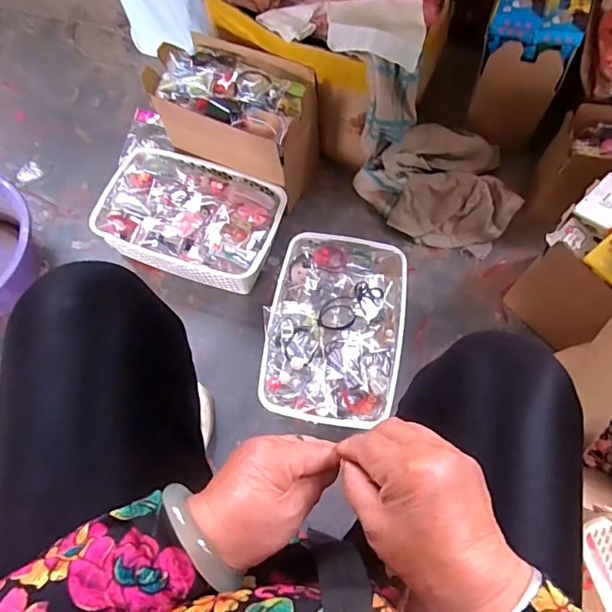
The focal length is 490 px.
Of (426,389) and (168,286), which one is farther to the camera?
(168,286)

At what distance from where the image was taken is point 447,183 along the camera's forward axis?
0.880 meters

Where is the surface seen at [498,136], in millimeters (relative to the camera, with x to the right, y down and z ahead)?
(374, -328, 945)

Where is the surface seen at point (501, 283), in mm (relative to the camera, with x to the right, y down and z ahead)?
(351, -40, 876)

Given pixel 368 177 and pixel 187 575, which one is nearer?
pixel 187 575

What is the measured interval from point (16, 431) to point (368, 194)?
72.3cm

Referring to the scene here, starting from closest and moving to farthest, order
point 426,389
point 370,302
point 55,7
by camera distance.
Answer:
point 426,389 < point 370,302 < point 55,7

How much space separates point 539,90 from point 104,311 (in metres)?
0.830

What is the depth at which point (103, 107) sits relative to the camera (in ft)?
3.363

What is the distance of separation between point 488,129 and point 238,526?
89.0 cm

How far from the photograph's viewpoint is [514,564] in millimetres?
271

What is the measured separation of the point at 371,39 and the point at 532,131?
0.402 metres

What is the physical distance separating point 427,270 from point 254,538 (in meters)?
0.689

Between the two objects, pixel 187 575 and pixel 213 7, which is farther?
pixel 213 7

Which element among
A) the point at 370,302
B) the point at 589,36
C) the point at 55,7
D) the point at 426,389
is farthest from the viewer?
the point at 55,7

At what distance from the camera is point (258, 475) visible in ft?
0.983

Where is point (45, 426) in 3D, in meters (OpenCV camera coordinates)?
(-0.191, 0.088, 0.356)

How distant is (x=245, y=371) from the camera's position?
0.824m

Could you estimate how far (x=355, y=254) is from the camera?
786 mm

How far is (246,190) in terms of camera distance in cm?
84.4

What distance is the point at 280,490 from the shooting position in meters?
0.300

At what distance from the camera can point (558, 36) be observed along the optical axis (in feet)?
2.580

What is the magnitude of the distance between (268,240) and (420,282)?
291mm
